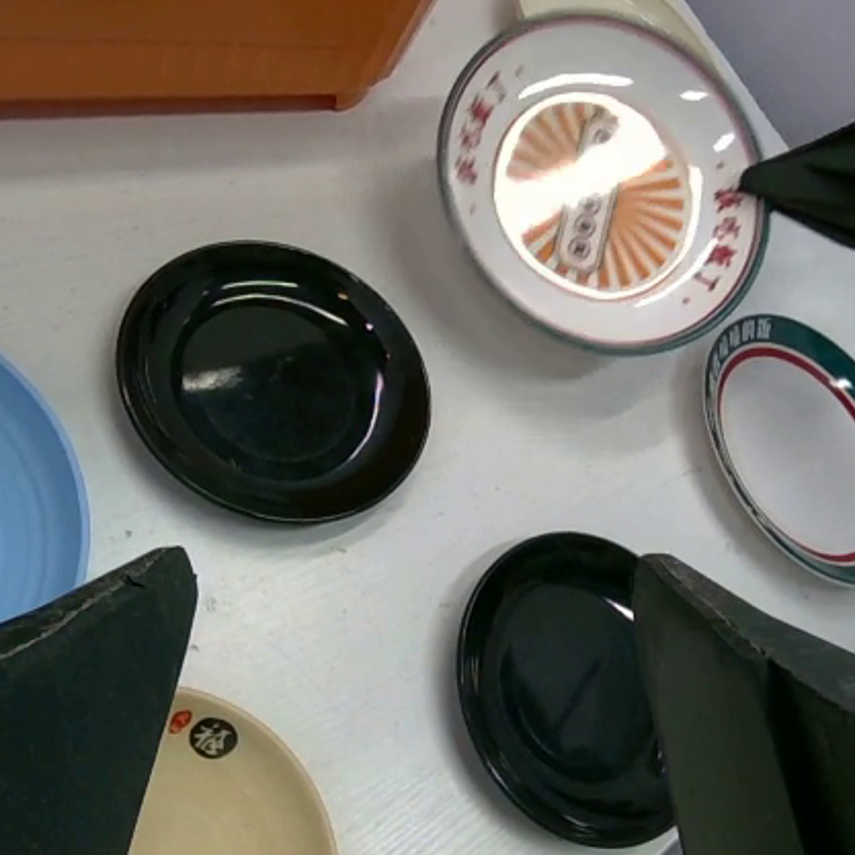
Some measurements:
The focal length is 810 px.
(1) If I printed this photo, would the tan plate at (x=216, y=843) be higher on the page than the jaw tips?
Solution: no
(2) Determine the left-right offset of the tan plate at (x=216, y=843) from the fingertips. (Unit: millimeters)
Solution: left by 78
